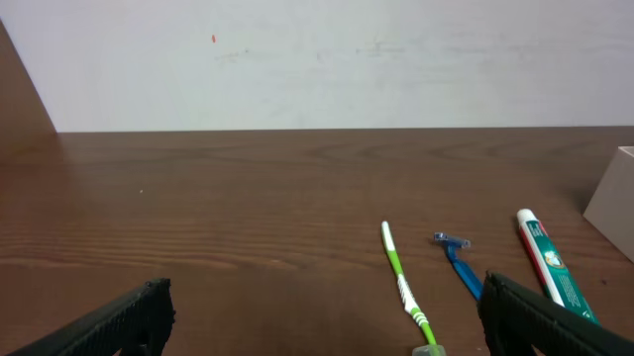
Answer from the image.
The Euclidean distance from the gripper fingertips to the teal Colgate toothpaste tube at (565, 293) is 11.0 inches.
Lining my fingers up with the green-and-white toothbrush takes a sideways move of 3.1 inches to the right.
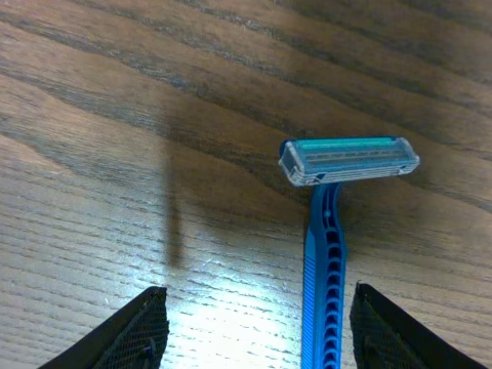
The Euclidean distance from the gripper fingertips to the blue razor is 1.8 inches.
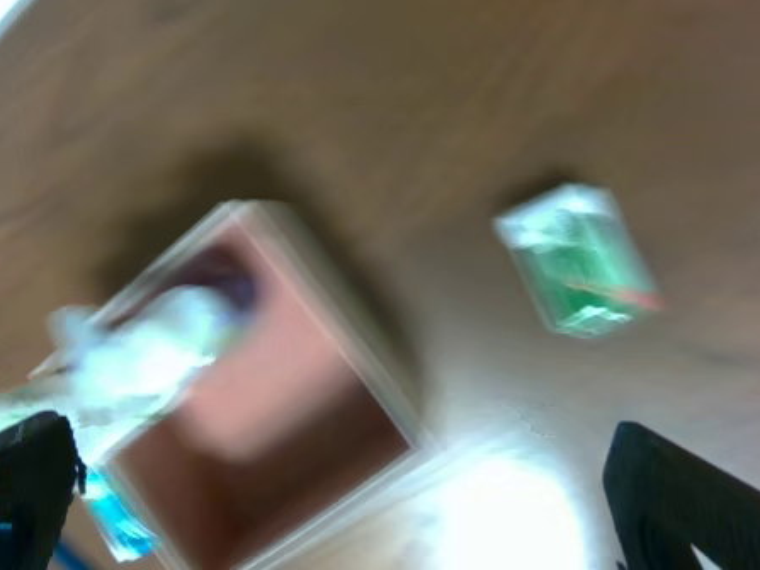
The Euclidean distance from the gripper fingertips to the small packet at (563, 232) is 12.2 inches.
